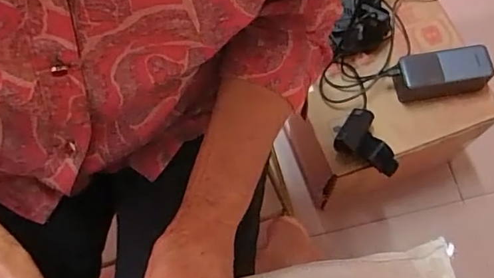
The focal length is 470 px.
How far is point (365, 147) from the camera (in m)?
0.64
